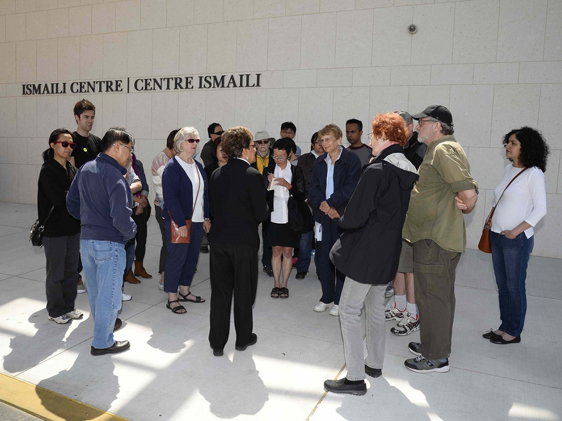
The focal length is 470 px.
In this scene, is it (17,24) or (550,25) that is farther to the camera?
(17,24)

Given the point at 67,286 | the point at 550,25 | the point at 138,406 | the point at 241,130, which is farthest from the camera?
the point at 550,25

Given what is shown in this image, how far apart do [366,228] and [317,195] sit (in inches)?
61.7

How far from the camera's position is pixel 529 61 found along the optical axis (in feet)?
22.8

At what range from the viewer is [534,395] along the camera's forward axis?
3.19 meters

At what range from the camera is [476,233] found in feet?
24.6

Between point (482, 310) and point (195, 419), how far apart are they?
3245 millimetres

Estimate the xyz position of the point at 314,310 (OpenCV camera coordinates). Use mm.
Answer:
(335, 1014, 4742)

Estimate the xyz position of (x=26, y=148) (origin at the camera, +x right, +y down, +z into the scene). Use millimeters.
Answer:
(-6032, -1470, 11086)

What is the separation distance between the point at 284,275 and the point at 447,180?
245 cm

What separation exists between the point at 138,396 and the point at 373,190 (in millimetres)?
2051

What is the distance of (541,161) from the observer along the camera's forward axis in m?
3.79

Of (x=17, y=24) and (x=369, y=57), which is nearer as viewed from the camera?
(x=369, y=57)

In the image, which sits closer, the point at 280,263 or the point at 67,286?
the point at 67,286

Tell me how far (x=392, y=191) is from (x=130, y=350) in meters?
2.42

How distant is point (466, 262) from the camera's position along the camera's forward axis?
264 inches

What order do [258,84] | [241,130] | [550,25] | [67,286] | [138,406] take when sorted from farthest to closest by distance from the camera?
1. [258,84]
2. [550,25]
3. [67,286]
4. [241,130]
5. [138,406]

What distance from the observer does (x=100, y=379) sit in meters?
3.31

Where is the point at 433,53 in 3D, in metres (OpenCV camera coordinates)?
(2.43, -2.50, 7.43)

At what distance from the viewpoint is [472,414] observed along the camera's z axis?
2953 mm

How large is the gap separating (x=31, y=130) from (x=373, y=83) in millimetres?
8072

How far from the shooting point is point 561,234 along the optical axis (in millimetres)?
7066

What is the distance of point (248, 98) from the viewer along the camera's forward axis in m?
8.79
